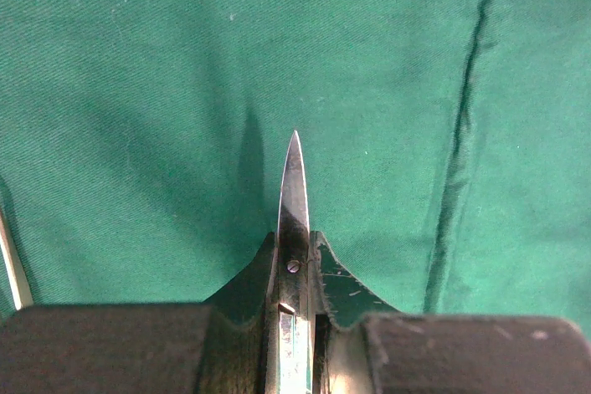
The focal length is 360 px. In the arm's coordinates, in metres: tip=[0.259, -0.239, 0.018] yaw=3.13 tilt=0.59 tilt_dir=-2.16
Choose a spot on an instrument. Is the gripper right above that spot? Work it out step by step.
Instrument: pixel (295, 331)
Where the gripper would land: (293, 237)
Offset right in the image: about -0.013 m
Offset up in the image: about -0.012 m
Image right, in the arm's axes = (cos(yaw), sin(yaw)) = (cos(3.13), sin(3.13)) = (-1.000, 0.012)
Image up, in the arm's axes = (-sin(yaw), cos(yaw)) = (-0.012, -1.000)
Move = offset right * image right + offset up * image up = -0.013 * (-1.000, 0.012) + (-0.012) * (-0.012, -1.000) = (0.013, 0.012) m
New position = tip + move = (0.259, -0.239) + (0.013, 0.012) = (0.272, -0.227) m
Length of the move = sqrt(0.013^2 + 0.012^2) = 0.018 m
Lined up (within 0.02 m)? 0.018 < 0.02, so yes
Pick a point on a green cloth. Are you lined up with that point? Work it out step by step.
Green cloth: pixel (131, 99)
Where the gripper would land: (293, 237)
Offset right in the image: about -0.054 m
Offset up in the image: about 0.059 m
Image right, in the arm's axes = (cos(yaw), sin(yaw)) = (cos(3.13), sin(3.13)) = (-1.000, 0.012)
Image up, in the arm's axes = (-sin(yaw), cos(yaw)) = (-0.012, -1.000)
Move = offset right * image right + offset up * image up = -0.054 * (-1.000, 0.012) + 0.059 * (-0.012, -1.000) = (0.053, -0.060) m
New position = tip + move = (0.259, -0.239) + (0.053, -0.060) = (0.312, -0.299) m
Length of the move = sqrt(0.053^2 + (-0.060)^2) = 0.080 m
Lined up (within 0.02 m)? 0.080 >= 0.02, so no
